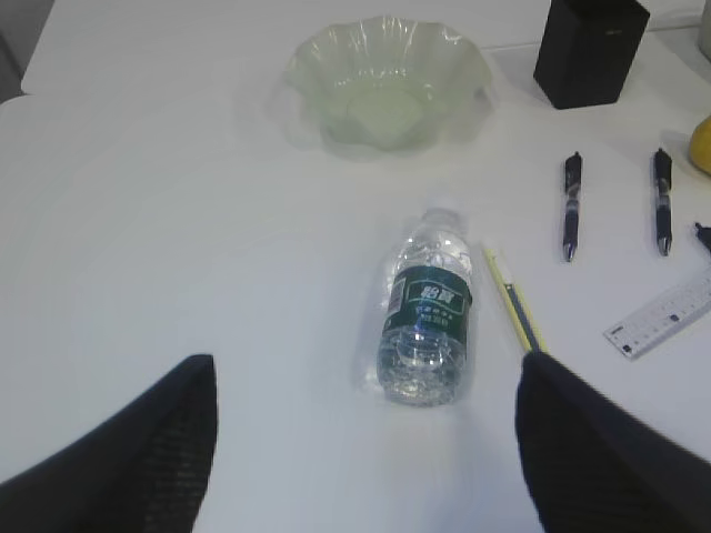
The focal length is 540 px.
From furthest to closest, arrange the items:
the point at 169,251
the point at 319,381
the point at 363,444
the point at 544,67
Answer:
the point at 544,67
the point at 169,251
the point at 319,381
the point at 363,444

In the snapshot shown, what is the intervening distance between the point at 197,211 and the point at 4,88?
0.527 meters

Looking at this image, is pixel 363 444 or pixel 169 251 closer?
pixel 363 444

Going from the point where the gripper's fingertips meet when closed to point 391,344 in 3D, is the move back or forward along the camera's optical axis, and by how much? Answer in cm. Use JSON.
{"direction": "forward", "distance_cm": 25.2}

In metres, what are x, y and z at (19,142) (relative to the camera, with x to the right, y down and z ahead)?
(-0.372, -0.116, 0.610)

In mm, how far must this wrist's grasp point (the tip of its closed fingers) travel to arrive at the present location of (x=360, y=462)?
274

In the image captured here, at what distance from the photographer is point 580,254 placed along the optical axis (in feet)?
1.583

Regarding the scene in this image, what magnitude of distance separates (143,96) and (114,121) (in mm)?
55

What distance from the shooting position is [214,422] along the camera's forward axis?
0.392 ft

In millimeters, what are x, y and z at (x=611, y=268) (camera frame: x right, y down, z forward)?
(219, 17, 472)

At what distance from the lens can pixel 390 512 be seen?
1.146ft

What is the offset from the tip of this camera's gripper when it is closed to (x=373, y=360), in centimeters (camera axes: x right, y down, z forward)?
(1.1, 5.5, 30.0)

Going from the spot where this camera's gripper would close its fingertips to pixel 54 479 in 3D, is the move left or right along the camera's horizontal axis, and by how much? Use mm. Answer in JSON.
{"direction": "left", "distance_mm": 42}

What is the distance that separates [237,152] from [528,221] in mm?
309

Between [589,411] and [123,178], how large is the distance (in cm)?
55.9

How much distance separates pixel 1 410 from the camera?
1.320ft

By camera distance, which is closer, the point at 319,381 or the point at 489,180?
the point at 319,381

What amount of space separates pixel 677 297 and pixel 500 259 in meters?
0.143

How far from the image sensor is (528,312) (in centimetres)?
43.9

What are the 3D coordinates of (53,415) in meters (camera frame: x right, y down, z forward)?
(-0.218, 0.122, 0.399)

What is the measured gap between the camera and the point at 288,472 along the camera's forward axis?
36.7cm

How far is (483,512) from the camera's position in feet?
1.141

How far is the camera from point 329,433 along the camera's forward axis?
0.384 metres

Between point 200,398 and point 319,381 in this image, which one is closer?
point 200,398

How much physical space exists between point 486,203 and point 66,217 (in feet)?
1.330

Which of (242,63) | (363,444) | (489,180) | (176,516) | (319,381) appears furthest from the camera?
(242,63)

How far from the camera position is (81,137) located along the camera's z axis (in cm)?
61.3
